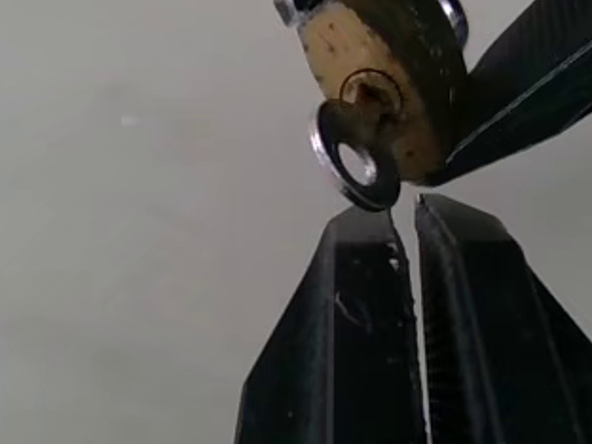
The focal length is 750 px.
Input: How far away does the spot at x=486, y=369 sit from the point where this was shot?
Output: 65 millimeters
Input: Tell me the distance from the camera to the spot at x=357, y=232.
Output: 82 millimeters
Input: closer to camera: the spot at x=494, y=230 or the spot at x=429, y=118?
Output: The spot at x=494, y=230
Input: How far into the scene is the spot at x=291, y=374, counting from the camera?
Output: 69 millimeters
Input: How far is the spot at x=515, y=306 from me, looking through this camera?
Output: 70 millimeters
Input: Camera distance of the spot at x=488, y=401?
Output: 63 millimeters
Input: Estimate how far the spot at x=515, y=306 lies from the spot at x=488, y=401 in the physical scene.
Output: 11 millimeters
